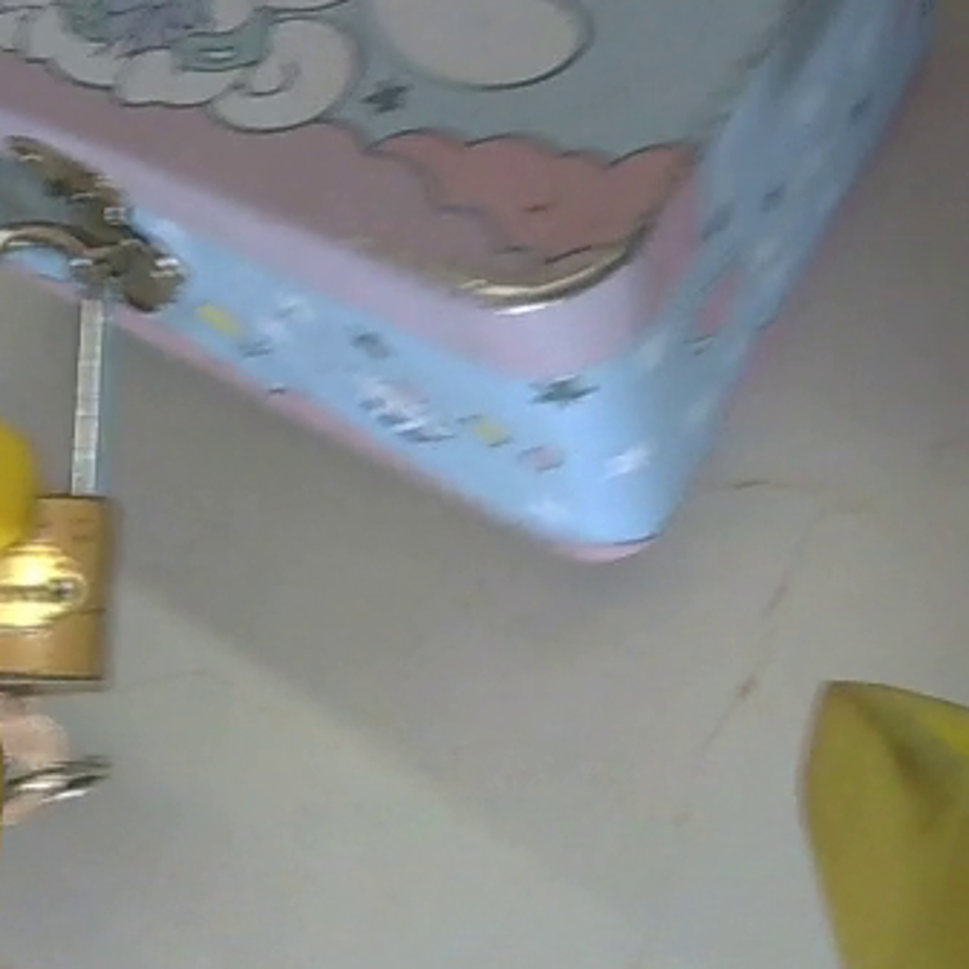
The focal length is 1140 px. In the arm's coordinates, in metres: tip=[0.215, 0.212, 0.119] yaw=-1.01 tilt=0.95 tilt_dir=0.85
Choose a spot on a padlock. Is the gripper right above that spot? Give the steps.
Padlock: at (30, 609)
Spot straight below the gripper: (651, 796)
Gap right in the picture: about -0.067 m
Gap up in the picture: about 0.021 m
Picture right, in the arm's axes = (cos(yaw), sin(yaw)) = (cos(-1.01), sin(-1.01)) = (0.532, -0.847)
Picture up, in the arm's axes = (-sin(yaw), cos(yaw)) = (0.847, 0.532)
Move = gap right * picture right + gap up * picture up = -0.067 * (0.532, -0.847) + 0.021 * (0.847, 0.532) = (-0.018, 0.068) m
Goal = tip + move = (0.215, 0.212) + (-0.018, 0.068) = (0.197, 0.280) m
Distance to move = sqrt((-0.018)^2 + 0.068^2) = 0.070 m
Lined up (within 0.02 m)? 0.070 >= 0.02, so no
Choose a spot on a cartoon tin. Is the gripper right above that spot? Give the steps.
Cartoon tin: at (425, 18)
Spot straight below the gripper: (651, 796)
Gap right in the picture: about -0.005 m
Gap up in the picture: about 0.093 m
Picture right, in the arm's axes = (cos(yaw), sin(yaw)) = (cos(-1.01), sin(-1.01)) = (0.532, -0.847)
Picture up, in the arm's axes = (-sin(yaw), cos(yaw)) = (0.847, 0.532)
Move = gap right * picture right + gap up * picture up = -0.005 * (0.532, -0.847) + 0.093 * (0.847, 0.532) = (0.076, 0.054) m
Goal = tip + move = (0.215, 0.212) + (0.076, 0.054) = (0.291, 0.266) m
Distance to move = sqrt(0.076^2 + 0.054^2) = 0.093 m
Lined up (within 0.02 m)? 0.093 >= 0.02, so no
